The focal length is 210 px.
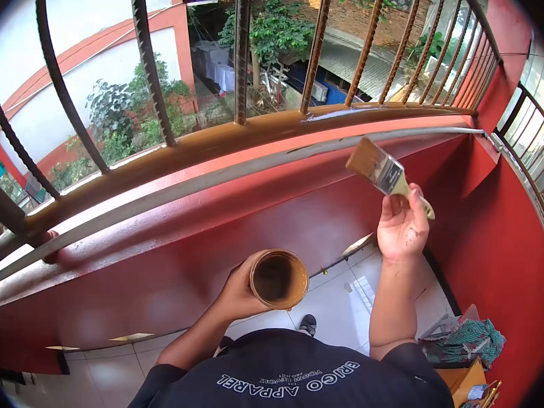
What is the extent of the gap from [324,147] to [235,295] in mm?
289

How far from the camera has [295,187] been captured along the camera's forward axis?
33.2 centimetres

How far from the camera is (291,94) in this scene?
610.5 centimetres

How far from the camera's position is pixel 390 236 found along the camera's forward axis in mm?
298

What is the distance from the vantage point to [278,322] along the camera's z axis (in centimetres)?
125.3

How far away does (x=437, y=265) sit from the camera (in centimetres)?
130.8

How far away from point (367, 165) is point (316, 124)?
105mm

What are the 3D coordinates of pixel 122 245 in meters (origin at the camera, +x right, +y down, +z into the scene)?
(-0.223, 0.062, 0.251)

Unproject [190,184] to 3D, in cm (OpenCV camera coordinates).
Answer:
(-11.3, -2.7, 27.6)

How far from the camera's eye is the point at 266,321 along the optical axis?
1265 mm

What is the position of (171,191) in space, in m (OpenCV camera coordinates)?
(-0.139, -0.019, 0.268)

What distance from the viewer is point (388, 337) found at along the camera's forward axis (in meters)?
0.288

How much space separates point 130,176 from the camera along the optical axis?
229 millimetres

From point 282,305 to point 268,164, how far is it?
0.677 ft

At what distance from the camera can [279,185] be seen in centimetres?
32.9

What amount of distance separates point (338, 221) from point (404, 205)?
1378 millimetres

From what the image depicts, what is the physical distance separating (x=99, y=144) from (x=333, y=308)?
620.0 cm
